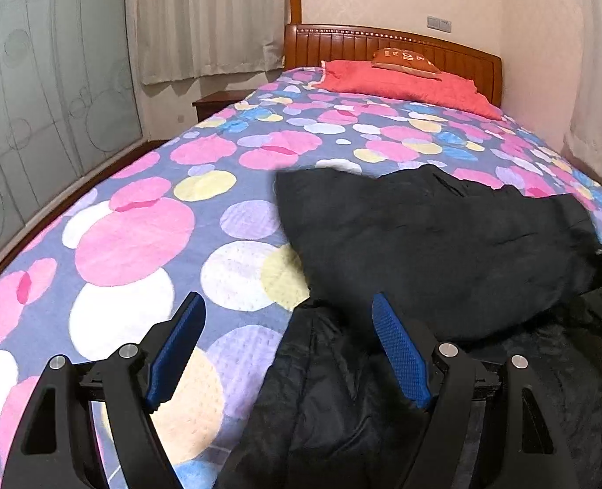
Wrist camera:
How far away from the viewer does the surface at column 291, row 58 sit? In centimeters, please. Approximately 135.0 centimeters
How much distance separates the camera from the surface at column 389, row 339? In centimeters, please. Approximately 9.7 centimeters
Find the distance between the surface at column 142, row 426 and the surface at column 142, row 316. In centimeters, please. Approximately 19.8 centimeters
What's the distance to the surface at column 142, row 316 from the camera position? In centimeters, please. Approximately 20.9 centimeters
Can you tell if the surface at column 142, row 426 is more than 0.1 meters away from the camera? No
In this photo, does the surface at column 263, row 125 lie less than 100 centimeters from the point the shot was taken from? Yes
